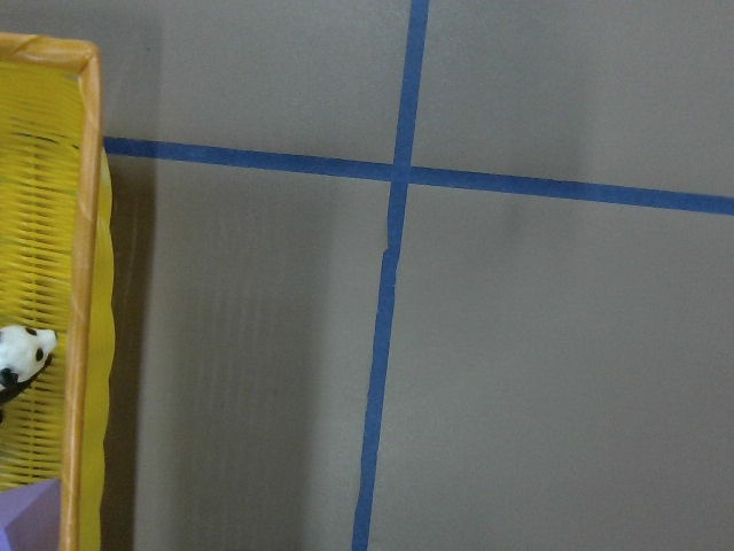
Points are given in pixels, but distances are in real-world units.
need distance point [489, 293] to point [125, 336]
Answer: 22.1 centimeters.
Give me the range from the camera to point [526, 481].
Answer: 32.3 centimeters.
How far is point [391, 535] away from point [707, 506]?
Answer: 19.3 centimeters.
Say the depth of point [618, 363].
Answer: 31.4 centimeters.
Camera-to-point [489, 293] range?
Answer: 31.4 centimeters.
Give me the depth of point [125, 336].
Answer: 32.3 centimeters.
